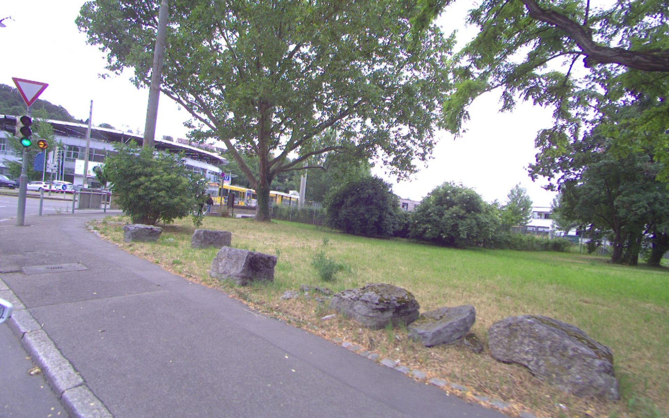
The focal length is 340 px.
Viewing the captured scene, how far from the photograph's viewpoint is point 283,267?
7261 millimetres

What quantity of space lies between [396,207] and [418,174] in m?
2.73

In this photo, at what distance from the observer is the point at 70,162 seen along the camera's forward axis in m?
68.1

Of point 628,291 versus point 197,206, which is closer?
point 628,291

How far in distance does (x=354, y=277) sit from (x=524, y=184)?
61059mm

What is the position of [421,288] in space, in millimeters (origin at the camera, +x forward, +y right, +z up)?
(7068, 1761, -1390)

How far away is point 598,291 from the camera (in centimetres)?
853

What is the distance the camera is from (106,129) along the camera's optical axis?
2759 inches

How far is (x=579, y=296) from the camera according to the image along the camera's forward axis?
7.87 metres

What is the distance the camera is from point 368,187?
76.9 feet

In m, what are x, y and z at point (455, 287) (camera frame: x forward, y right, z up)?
(7.32, 2.55, -1.42)

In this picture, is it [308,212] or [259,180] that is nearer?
[259,180]

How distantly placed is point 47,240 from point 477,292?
9.59 metres

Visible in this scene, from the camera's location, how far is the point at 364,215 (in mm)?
22670

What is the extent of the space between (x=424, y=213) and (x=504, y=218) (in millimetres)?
6831

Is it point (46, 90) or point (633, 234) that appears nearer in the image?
point (46, 90)

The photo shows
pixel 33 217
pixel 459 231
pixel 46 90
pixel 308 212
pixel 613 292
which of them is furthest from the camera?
pixel 308 212

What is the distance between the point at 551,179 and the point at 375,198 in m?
11.8

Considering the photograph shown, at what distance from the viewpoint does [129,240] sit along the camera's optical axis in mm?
8242

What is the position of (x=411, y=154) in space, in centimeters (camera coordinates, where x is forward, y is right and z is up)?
(2137, 469, 383)

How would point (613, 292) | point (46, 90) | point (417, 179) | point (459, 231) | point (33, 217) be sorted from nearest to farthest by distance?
point (613, 292) < point (46, 90) < point (33, 217) < point (459, 231) < point (417, 179)

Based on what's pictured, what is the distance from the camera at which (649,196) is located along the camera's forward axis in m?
19.1

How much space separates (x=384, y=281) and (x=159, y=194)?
7400 millimetres
